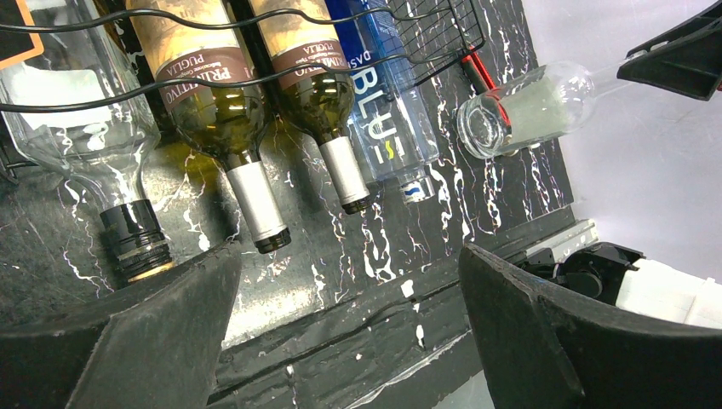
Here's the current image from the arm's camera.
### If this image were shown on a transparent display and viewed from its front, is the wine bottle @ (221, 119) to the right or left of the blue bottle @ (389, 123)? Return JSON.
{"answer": "left"}

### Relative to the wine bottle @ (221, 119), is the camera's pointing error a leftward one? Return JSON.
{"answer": "no"}

